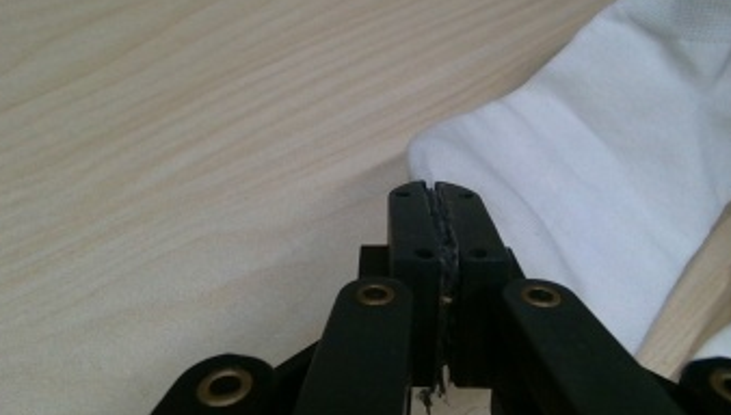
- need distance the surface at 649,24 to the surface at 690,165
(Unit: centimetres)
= 5.3
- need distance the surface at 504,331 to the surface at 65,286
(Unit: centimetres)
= 12.5
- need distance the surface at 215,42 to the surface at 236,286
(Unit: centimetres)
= 10.3
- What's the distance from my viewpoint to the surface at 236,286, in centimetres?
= 14.0
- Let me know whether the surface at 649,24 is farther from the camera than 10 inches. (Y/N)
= N
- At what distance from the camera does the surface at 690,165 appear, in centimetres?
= 16.4
